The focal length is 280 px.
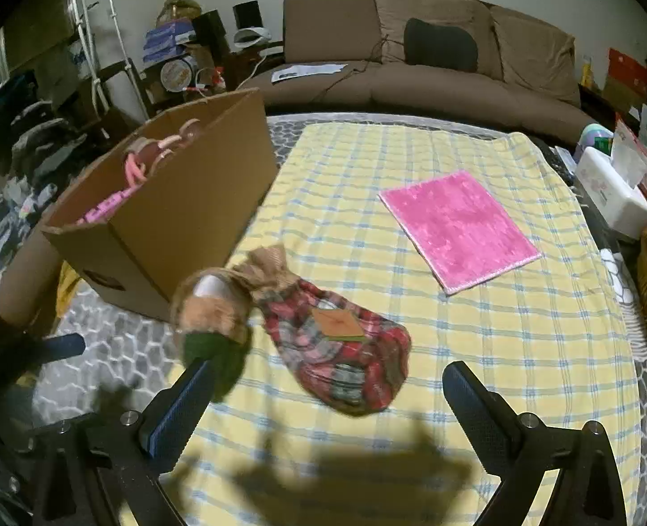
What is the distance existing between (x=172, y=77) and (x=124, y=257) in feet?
5.696

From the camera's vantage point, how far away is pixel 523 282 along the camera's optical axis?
24.5cm

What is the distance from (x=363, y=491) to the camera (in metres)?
0.147

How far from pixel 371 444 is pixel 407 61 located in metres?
1.431

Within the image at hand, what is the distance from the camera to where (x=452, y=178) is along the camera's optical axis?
14.04 inches

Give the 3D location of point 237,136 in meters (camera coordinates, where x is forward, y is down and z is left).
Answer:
(0.284, -0.147, 0.099)

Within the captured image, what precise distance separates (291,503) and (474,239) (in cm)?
31.8

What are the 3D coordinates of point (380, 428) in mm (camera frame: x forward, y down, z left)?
(179, 125, -43)

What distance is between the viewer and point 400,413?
185 millimetres

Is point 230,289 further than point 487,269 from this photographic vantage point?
No

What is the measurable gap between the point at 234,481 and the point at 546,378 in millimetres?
286

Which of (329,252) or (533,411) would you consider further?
(329,252)

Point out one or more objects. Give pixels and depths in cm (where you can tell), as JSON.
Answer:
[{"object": "plush toy", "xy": [215, 314], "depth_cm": 19.0}, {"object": "brown sofa", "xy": [426, 86], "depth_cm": 83.6}, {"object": "plaid pouch", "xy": [341, 355], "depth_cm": 17.1}, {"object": "pink cloth", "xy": [459, 225], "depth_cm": 29.9}, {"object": "white tissue box", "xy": [614, 194]}]

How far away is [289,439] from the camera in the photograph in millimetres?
180

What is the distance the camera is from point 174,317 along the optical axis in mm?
193

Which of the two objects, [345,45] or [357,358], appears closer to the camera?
[357,358]

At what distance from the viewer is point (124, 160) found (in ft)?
0.922

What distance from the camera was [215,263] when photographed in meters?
0.287
